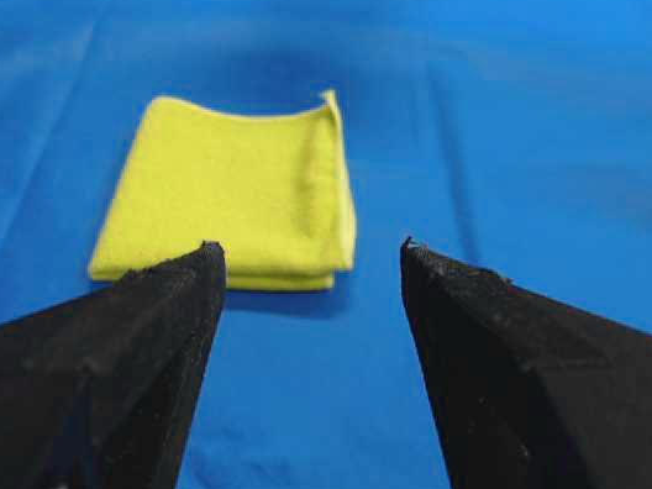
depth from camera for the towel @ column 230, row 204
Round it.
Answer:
It's roughly 48 cm from the lens.
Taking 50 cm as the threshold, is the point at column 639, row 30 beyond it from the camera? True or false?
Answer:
True.
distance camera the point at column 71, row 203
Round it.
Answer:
Maybe 50 cm.
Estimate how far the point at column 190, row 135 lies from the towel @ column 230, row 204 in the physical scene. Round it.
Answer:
Around 7 cm, point to point.
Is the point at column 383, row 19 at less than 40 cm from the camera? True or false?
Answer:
False.
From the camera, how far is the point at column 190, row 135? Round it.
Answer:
It's roughly 52 cm from the lens.
